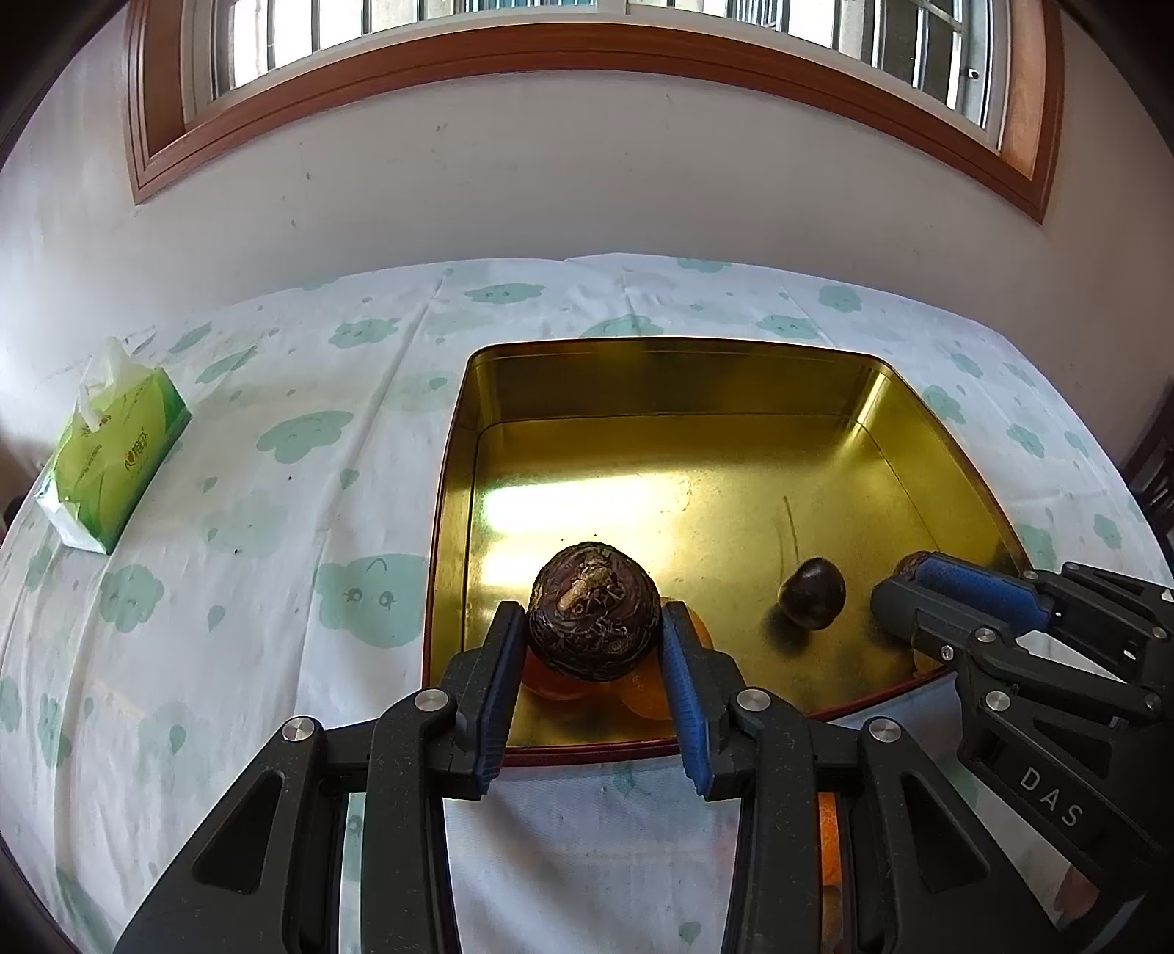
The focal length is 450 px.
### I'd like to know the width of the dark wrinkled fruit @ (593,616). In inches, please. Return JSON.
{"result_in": 1.3}

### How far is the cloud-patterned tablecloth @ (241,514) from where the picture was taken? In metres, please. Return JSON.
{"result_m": 0.193}

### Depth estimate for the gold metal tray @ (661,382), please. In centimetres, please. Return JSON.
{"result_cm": 22.9}

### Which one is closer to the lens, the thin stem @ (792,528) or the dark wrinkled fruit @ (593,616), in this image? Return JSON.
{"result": "dark wrinkled fruit"}

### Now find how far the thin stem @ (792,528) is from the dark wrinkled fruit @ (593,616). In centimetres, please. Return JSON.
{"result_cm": 13.4}

